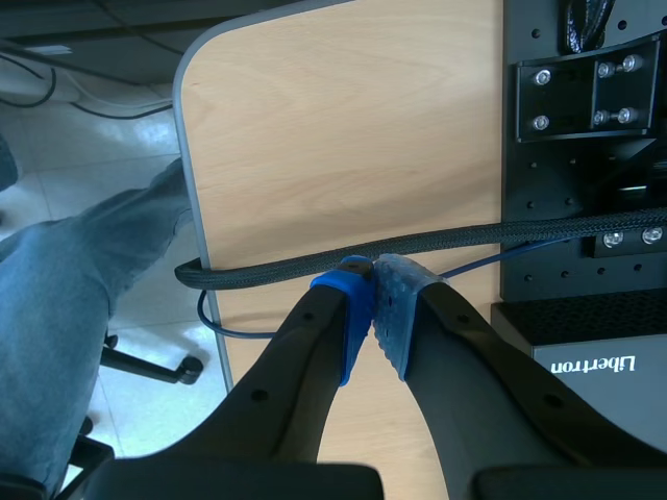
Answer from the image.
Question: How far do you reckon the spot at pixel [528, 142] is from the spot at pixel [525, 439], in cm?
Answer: about 28.2 centimeters

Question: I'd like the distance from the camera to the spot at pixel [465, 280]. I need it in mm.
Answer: about 344 millimeters

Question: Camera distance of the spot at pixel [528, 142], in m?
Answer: about 0.297 meters

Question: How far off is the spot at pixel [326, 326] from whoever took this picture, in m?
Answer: about 0.091 meters

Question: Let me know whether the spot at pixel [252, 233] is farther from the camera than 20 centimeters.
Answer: yep

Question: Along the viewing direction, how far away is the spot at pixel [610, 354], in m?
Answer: about 0.282 meters

